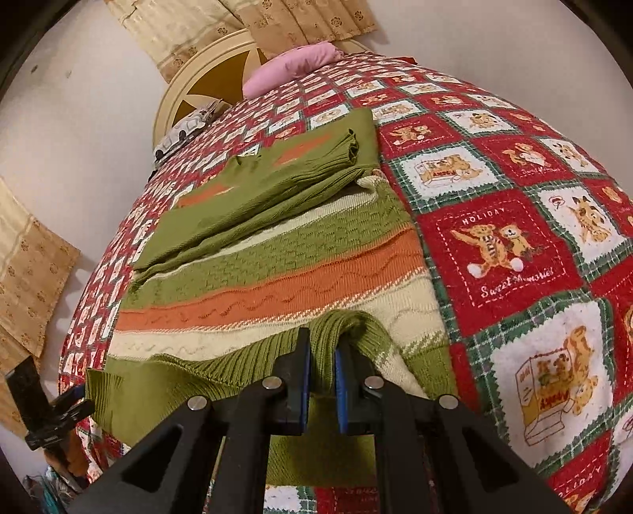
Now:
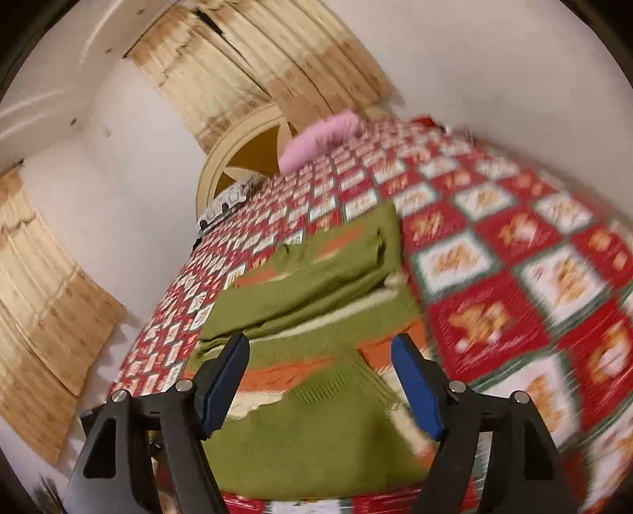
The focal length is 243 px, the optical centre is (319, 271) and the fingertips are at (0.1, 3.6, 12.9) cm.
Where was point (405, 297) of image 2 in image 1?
[388, 201]
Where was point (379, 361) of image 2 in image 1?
[348, 287]
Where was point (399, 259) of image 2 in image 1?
[376, 161]
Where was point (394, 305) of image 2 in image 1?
[371, 210]
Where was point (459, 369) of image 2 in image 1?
[473, 304]
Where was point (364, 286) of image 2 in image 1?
[330, 188]
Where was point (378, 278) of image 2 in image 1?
[349, 177]
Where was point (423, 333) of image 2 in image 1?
[417, 246]
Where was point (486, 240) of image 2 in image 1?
[488, 156]
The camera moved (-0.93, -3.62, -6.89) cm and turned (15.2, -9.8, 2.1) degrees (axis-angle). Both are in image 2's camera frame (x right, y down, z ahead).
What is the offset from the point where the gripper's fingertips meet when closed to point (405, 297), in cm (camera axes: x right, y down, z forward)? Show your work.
In image 1: (388, 201)
Lens distortion: too large to triangulate
Depth ~ 23.0 cm
Right of the camera ~ 8.6 cm
Down from the camera ~ 2.6 cm
Offset = (right, down, depth) - fingertips = (8.6, 2.6, 23.0) - (0.1, 3.6, 12.9) = (8.5, -1.0, 10.1) cm
Is that point where the fingertips would close? no
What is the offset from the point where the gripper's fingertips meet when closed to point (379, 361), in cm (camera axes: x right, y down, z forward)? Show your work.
In image 1: (348, 287)
Lens distortion: too large to triangulate
Depth ~ 19.8 cm
Right of the camera ~ 5.2 cm
Down from the camera ~ 7.9 cm
Offset = (right, down, depth) - fingertips = (5.2, 7.9, 19.8) - (0.1, 3.6, 12.9) = (5.1, 4.3, 6.9) cm
Is that point where the fingertips would close? no
